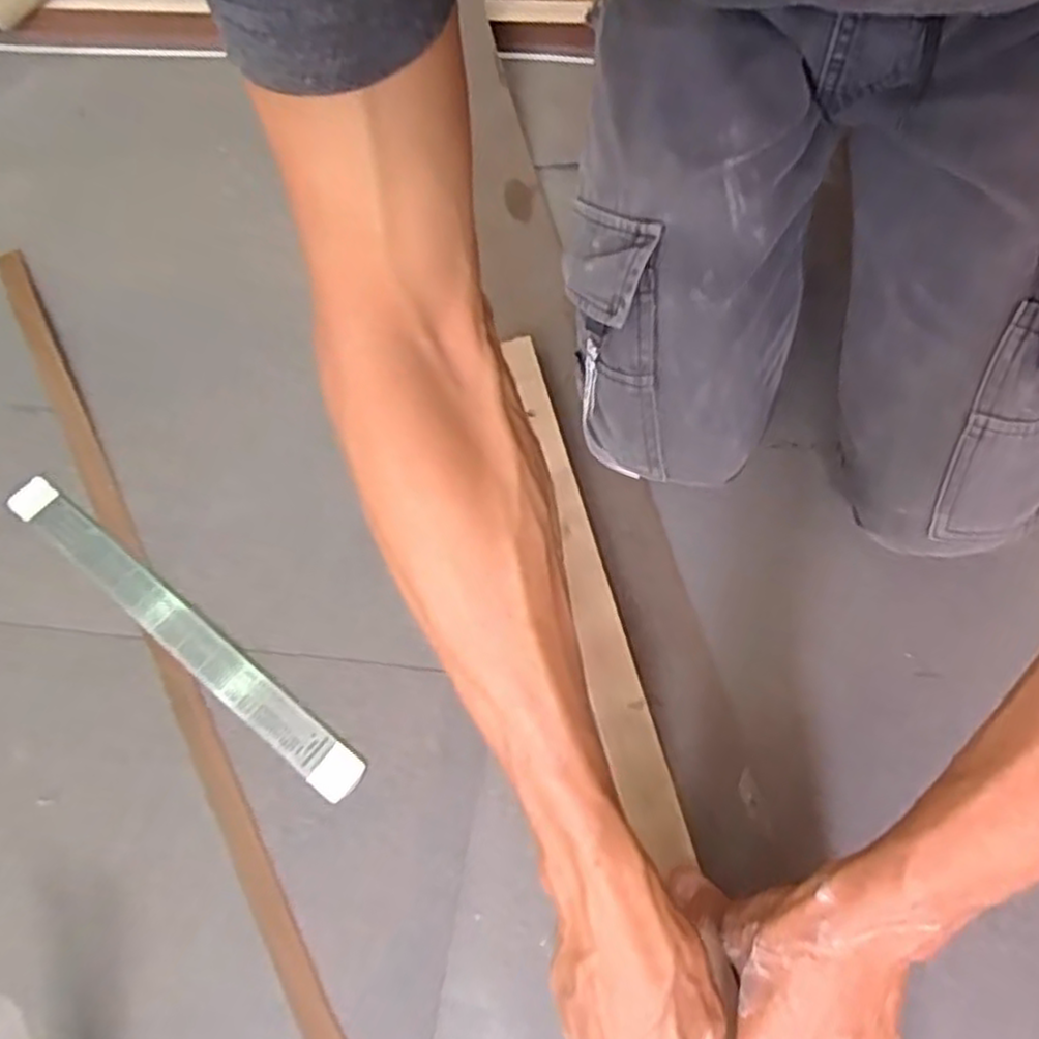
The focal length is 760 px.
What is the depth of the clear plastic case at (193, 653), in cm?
51.5
